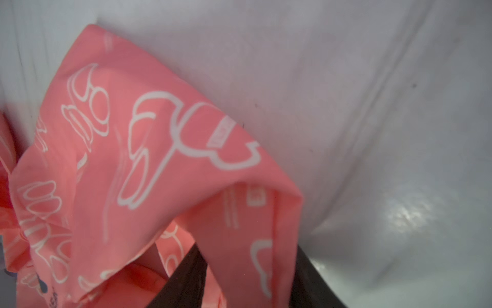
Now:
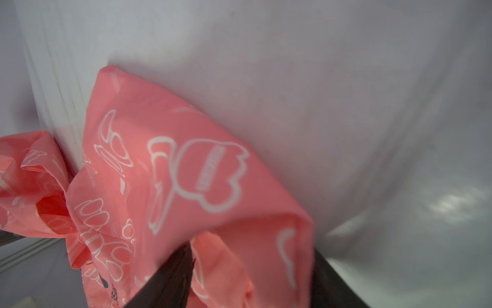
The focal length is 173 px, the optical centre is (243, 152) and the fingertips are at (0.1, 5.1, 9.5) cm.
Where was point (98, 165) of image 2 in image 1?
[57, 136]
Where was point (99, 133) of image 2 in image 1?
[73, 90]
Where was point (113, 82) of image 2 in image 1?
[98, 36]
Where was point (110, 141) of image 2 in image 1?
[90, 98]
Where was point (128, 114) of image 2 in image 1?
[115, 67]
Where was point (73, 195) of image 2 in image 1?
[19, 174]
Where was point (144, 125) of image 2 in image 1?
[136, 78]
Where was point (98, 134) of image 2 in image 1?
[70, 92]
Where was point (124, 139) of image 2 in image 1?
[110, 94]
